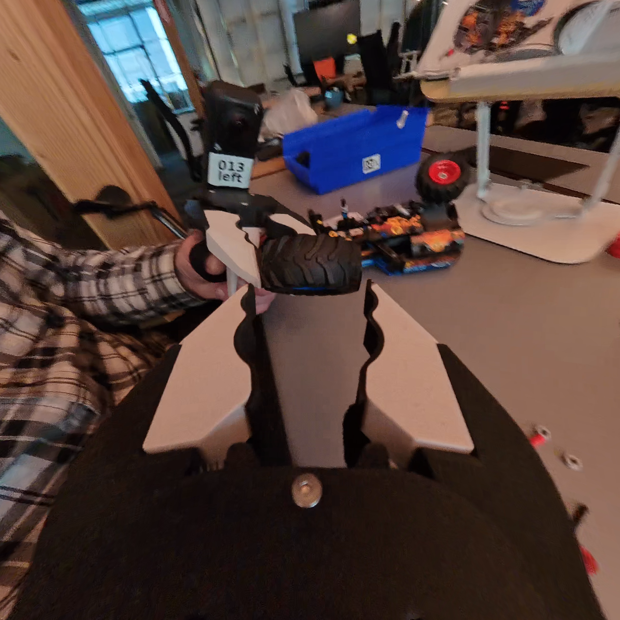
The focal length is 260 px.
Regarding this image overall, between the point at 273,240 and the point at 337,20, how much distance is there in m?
6.509

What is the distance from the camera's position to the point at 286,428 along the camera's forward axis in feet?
0.742

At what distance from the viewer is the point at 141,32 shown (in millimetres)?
4342

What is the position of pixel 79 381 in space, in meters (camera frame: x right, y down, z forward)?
(-0.210, 0.065, 0.237)

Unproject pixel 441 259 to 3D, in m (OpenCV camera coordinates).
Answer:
(0.156, -0.060, 0.308)

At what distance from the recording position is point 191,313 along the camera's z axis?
373 millimetres

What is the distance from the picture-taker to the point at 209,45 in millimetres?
4577

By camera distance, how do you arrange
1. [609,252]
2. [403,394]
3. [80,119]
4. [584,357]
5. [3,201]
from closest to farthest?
[403,394] → [584,357] → [609,252] → [80,119] → [3,201]

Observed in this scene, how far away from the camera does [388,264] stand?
32.2 centimetres

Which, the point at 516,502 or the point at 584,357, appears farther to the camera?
the point at 584,357

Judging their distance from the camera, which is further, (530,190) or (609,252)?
(530,190)

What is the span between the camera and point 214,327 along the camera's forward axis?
0.320 feet

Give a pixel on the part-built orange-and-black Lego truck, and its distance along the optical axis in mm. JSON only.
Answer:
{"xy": [396, 234], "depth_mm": 301}

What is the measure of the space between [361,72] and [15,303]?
17.652ft

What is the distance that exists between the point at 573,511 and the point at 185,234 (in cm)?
70.9

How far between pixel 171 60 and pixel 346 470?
6622mm

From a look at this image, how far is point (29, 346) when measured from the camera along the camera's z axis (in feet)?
0.781

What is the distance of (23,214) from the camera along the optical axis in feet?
6.894
